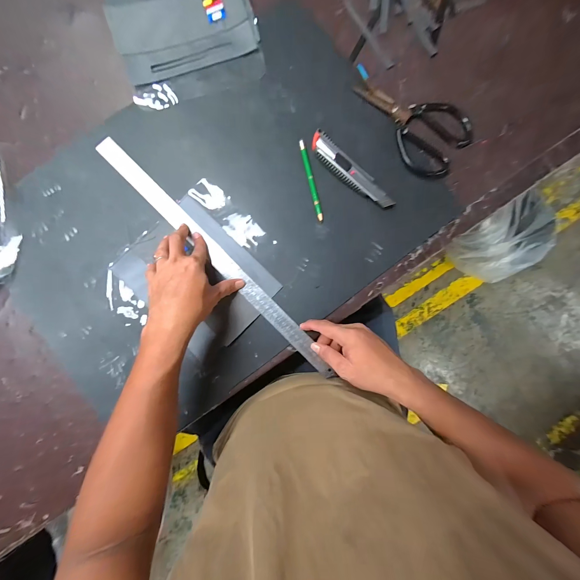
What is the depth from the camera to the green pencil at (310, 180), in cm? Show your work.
Edge pixels: (300, 139), (321, 221)
Physical span parallel to the image plane ≈ 14.0 cm
Span in the image = sqrt((321 - 300)^2 + (221 - 139)^2) = 85 px
Focal length ≈ 250 px
Distance from the camera = focal length * physical span / span in the image = 250 * 14.0 / 85 = 41.2 cm
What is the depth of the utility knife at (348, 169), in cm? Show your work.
Edge pixels: (312, 138), (388, 208)
Physical span parallel to the image plane ≈ 16.8 cm
Span in the image = sqrt((388 - 312)^2 + (208 - 138)^2) = 103 px
Distance from the camera = focal length * physical span / span in the image = 250 * 16.8 / 103 = 40.8 cm
